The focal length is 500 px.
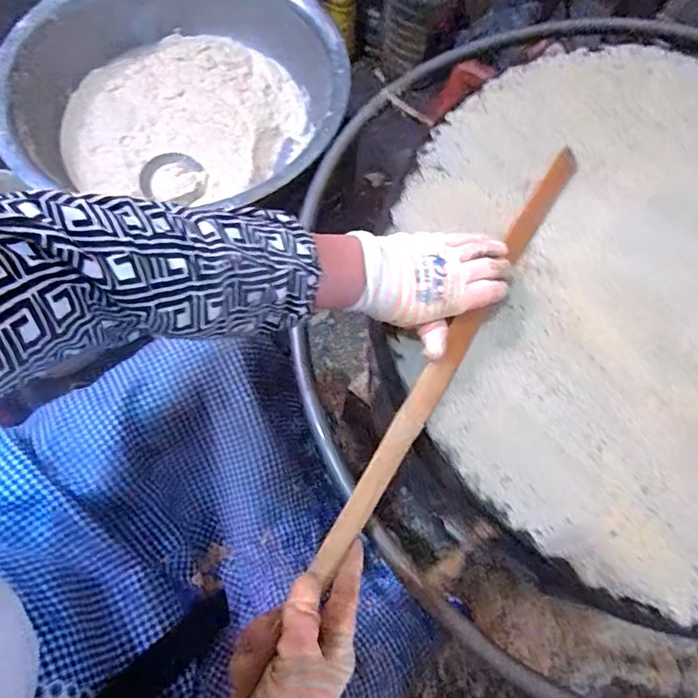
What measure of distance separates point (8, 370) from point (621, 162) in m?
0.60

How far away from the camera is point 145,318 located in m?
0.30

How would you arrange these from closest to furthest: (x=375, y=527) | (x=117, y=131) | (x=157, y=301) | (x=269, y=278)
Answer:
(x=157, y=301), (x=269, y=278), (x=375, y=527), (x=117, y=131)

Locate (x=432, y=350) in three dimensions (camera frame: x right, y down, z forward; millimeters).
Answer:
(73, 1, 438)

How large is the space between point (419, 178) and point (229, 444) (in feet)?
1.14

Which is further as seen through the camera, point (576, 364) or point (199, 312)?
point (576, 364)

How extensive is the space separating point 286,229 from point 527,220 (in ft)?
0.89

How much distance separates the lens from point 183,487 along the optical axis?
50.3 centimetres

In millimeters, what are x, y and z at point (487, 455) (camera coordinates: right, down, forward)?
(123, 95, 446)

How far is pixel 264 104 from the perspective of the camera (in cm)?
90.0

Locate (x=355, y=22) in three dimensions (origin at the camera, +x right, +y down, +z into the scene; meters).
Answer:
(0.015, -0.780, 1.194)

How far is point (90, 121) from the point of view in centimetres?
87.8

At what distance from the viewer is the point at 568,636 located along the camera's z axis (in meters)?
0.87

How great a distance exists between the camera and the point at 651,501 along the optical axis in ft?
1.42

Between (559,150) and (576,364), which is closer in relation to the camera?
(576,364)

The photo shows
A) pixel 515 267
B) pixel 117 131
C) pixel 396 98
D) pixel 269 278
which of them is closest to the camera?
pixel 269 278

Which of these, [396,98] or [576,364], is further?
[396,98]

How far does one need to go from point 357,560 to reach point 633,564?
0.758 feet

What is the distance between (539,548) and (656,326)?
24.8cm

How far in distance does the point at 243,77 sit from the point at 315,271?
27.85 inches

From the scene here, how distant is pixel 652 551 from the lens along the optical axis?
42.1 centimetres

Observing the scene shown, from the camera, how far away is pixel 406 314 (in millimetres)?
437

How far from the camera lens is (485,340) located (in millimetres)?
477
